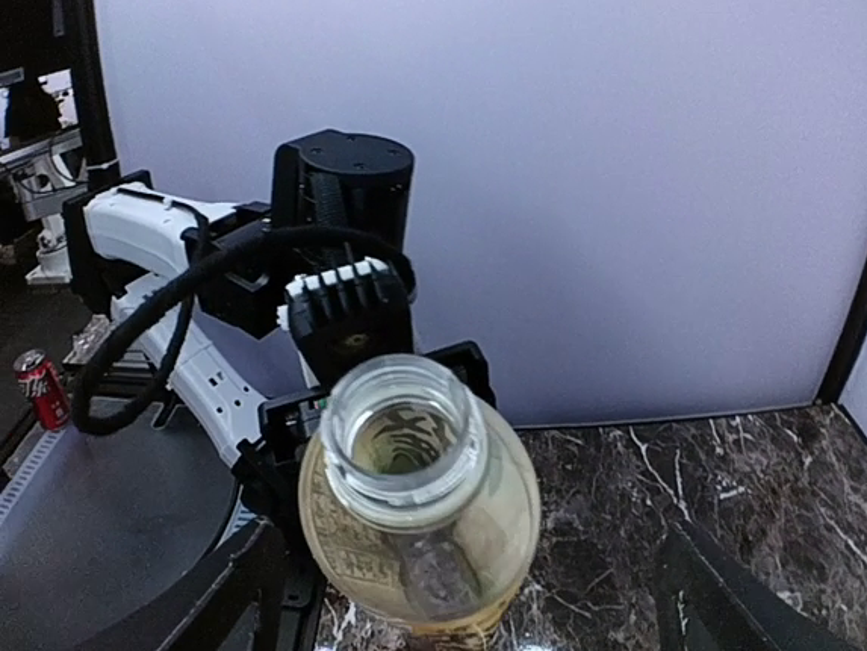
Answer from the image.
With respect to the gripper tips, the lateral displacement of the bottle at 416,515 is 1cm left.
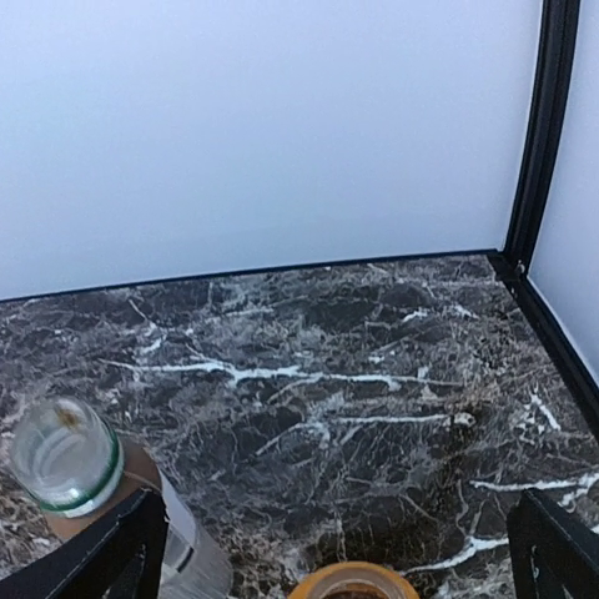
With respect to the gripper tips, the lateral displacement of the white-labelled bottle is 9cm left.
